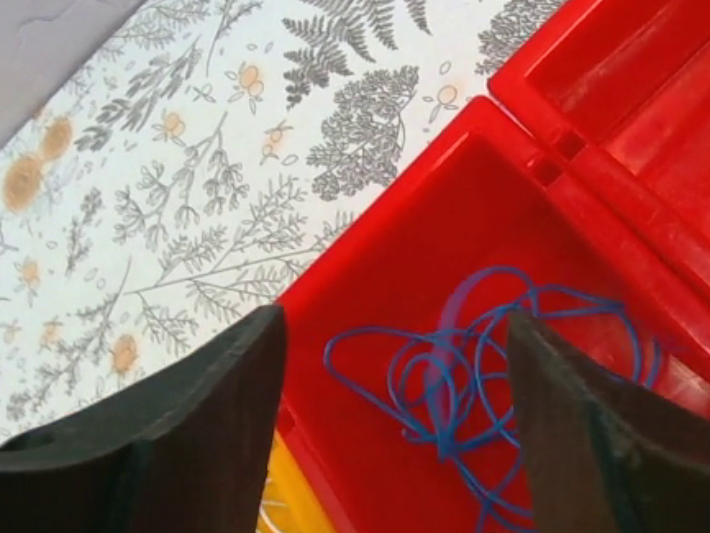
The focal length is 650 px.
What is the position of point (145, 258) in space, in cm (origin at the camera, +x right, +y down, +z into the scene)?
(-11.7, -0.5, 36.9)

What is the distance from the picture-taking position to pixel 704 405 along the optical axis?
0.211 metres

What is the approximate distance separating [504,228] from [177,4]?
0.879 feet

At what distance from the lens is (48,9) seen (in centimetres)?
39.3

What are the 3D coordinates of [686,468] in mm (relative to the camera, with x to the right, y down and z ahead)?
(30, 19, 57)

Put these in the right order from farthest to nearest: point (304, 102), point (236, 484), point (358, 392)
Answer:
point (304, 102) → point (358, 392) → point (236, 484)

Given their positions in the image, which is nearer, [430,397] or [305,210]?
[430,397]

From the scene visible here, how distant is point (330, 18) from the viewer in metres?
0.330

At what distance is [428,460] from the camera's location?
24.3 cm

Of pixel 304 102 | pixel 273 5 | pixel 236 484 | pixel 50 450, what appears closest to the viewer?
pixel 50 450

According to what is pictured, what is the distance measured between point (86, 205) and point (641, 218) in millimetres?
342

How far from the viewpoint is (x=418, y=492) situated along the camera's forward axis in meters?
0.221

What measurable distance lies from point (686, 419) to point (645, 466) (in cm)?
2.2

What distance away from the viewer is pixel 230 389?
10.3cm

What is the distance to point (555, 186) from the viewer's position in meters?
0.175

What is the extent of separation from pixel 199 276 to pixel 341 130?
109mm

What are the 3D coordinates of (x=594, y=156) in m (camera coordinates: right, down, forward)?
(0.065, -0.030, 0.170)

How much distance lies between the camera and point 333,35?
328mm

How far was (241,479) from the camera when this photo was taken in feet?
0.369

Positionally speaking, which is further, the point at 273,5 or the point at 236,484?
the point at 273,5

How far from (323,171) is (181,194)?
0.310 feet

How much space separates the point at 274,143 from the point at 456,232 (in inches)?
5.66
